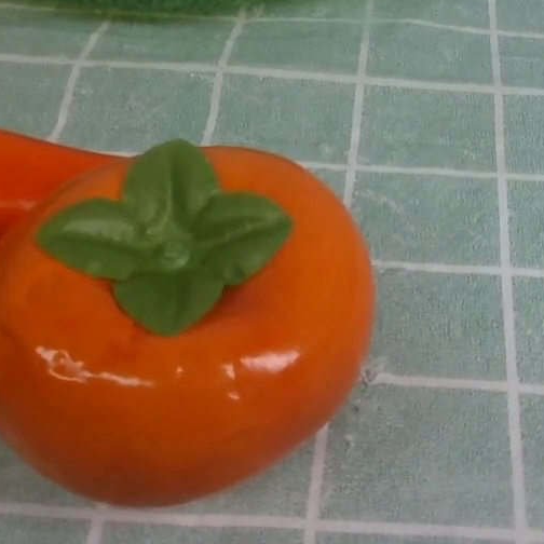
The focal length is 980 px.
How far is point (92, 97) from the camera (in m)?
0.330
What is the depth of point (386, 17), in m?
0.373
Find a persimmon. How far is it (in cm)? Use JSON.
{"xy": [167, 313], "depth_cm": 19.5}
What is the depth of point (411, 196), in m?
0.305
